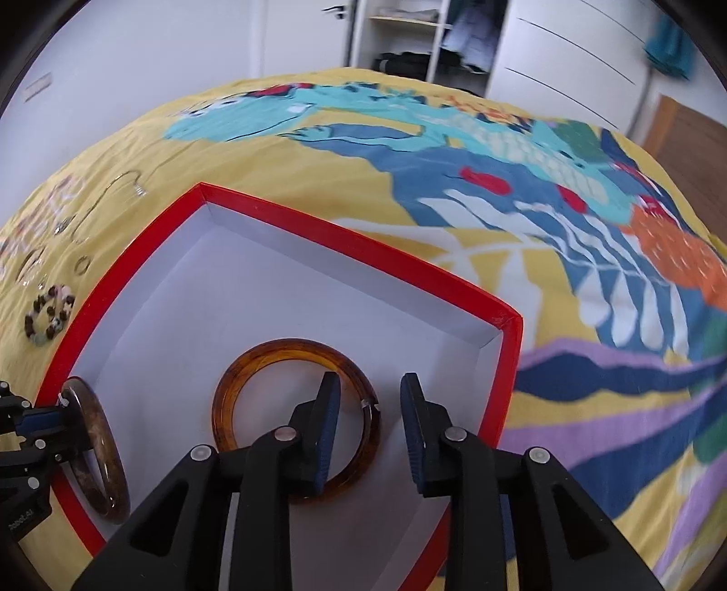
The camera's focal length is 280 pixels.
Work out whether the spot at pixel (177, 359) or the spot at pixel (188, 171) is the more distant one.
spot at pixel (188, 171)
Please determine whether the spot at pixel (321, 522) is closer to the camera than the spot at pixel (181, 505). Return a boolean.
false
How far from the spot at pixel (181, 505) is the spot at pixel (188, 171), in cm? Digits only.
31.4
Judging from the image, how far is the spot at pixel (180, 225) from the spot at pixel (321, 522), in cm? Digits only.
18.0
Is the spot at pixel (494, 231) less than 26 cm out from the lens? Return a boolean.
true
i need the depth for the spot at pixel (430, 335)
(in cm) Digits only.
14.1
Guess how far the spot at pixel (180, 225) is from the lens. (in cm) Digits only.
14.3
